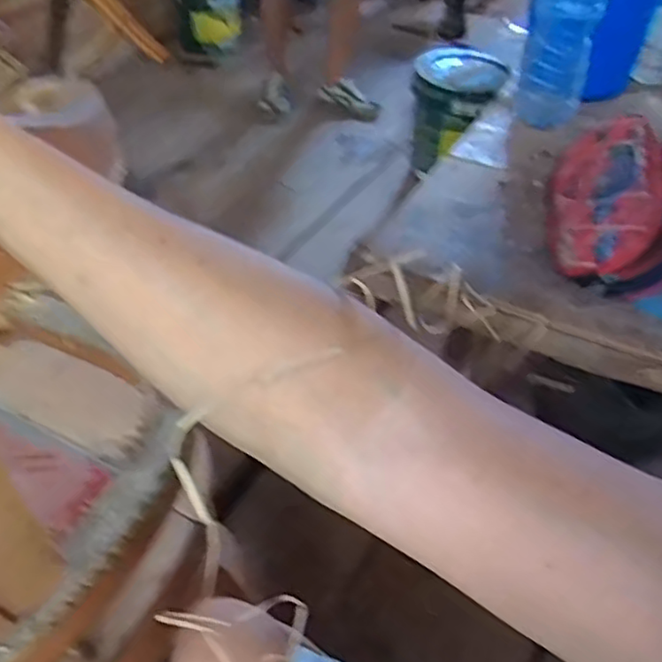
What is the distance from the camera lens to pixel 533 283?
23.42 inches

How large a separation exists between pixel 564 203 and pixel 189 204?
1.443 meters

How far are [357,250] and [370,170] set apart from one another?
1.514 m

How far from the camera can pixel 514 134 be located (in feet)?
2.546

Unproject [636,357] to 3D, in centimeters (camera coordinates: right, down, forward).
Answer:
(25.7, 2.2, 54.5)

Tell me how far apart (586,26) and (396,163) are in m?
1.416

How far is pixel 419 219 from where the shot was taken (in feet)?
2.181

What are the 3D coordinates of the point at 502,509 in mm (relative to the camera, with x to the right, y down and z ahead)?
(63, 65, 238)

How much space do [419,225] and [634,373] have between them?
247 mm

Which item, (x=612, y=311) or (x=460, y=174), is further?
(x=460, y=174)

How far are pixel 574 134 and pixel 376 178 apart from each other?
1.344m

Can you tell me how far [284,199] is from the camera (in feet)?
6.545

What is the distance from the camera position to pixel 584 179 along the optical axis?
61.1cm

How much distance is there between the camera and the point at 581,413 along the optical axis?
1.217 metres

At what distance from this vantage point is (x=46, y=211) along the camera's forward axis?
10.90 inches

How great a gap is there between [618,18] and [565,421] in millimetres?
718

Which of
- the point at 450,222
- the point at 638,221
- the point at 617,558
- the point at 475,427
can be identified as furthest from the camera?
the point at 450,222

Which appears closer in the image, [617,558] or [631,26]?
[617,558]

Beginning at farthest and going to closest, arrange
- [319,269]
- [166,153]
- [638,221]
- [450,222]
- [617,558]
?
[166,153] > [319,269] > [450,222] > [638,221] > [617,558]

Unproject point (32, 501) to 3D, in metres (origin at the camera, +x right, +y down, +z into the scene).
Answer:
(-0.313, 0.179, 0.685)

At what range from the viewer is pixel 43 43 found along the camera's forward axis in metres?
1.849

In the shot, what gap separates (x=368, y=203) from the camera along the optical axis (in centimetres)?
204.8

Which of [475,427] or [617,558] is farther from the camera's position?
[475,427]
